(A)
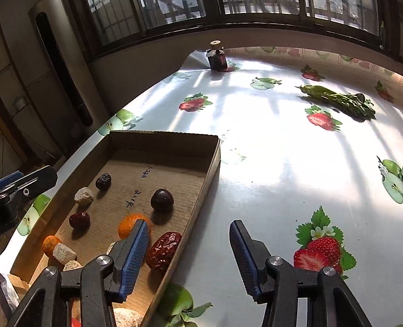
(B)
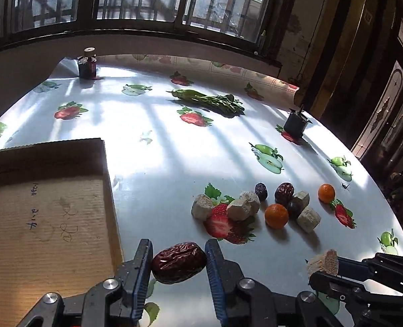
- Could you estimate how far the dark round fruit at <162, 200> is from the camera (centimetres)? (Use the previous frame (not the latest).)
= 20.1
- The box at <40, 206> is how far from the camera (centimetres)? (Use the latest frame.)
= 17.8
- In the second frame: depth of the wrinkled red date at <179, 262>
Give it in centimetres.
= 9.6
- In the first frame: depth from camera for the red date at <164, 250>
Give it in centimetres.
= 15.1
